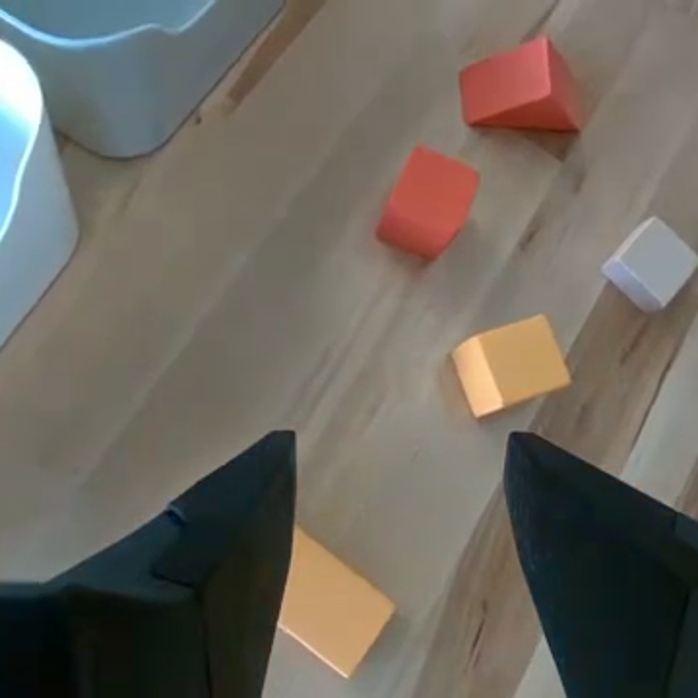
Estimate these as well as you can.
> Longest visible extent of the orange block @ (518, 88)?
5.1 centimetres
> The orange block @ (518, 88): how wide?
3.5 centimetres
> Could you tell me the width of the plain light-wood cube @ (648, 270)?
3.4 centimetres
> How far back from the lens is the plain wood cube @ (334, 609)?
22.0 centimetres
> i need the depth for the plain light-wood cube @ (648, 270)
27.3 centimetres
